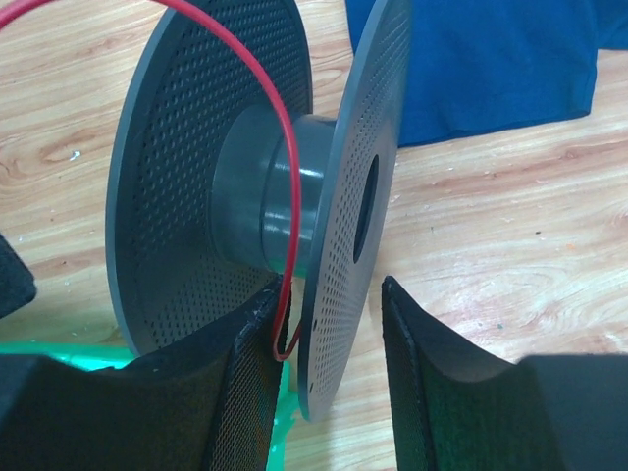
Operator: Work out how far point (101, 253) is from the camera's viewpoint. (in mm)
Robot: 349 mm.
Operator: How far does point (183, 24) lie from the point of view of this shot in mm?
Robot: 134 mm.
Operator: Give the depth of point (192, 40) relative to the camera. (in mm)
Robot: 140 mm.
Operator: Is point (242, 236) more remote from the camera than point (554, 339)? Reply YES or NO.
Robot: NO.
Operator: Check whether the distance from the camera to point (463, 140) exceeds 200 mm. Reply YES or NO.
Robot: YES.
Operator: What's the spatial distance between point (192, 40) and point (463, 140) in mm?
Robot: 218 mm.
